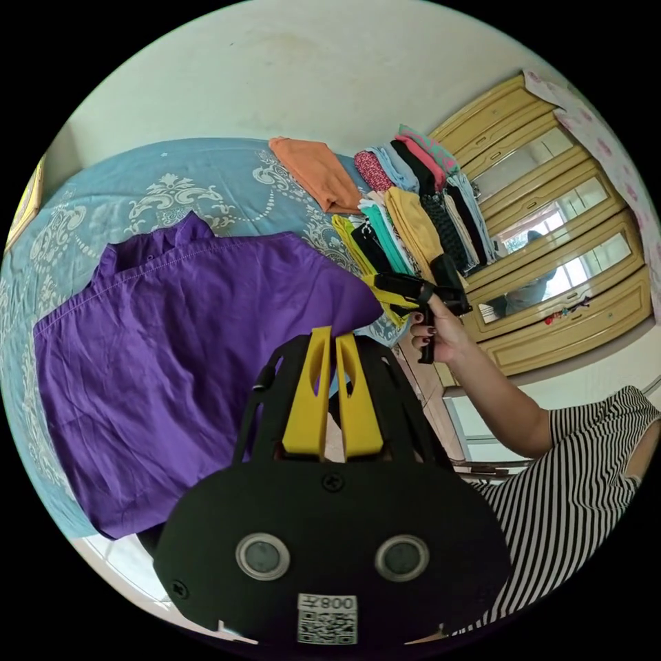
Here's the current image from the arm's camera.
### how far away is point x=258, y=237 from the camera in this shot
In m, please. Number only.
0.347

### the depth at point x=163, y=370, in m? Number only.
0.193

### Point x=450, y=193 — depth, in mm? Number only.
676

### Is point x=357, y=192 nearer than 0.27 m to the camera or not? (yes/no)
No

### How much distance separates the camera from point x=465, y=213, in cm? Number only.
65.9

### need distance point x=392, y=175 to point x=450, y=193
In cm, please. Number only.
32.1

